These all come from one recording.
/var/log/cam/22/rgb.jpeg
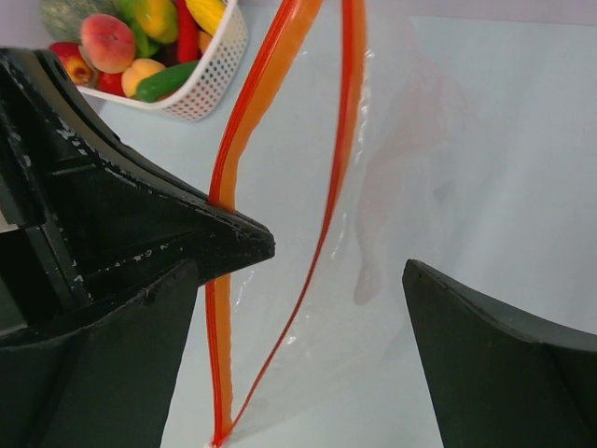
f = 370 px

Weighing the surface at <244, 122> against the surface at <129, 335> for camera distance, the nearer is the surface at <129, 335>.
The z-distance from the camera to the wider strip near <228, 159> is 161 mm.
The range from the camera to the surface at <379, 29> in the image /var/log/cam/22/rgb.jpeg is 495 mm.
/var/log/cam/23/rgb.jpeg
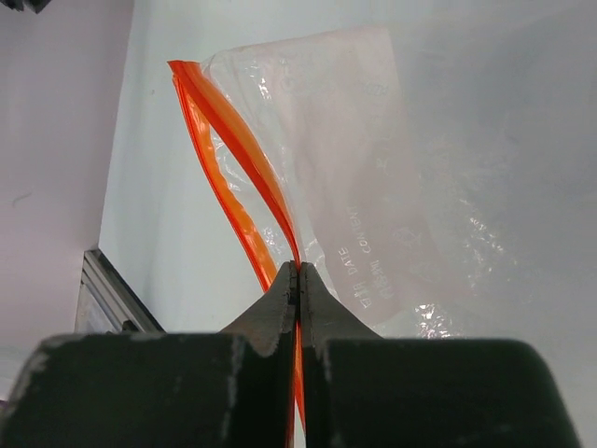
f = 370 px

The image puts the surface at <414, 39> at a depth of 277 mm.
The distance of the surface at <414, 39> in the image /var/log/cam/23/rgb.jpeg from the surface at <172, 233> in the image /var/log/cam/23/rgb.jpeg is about 400 mm.
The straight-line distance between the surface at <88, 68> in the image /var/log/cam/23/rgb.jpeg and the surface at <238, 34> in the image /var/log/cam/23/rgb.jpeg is 337 mm.
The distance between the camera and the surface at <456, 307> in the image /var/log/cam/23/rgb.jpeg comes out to 269 mm.
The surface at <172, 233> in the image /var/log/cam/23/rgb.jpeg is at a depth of 525 mm.
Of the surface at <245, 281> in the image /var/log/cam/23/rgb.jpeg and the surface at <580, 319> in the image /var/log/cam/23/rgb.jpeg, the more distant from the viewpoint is the surface at <245, 281> in the image /var/log/cam/23/rgb.jpeg.
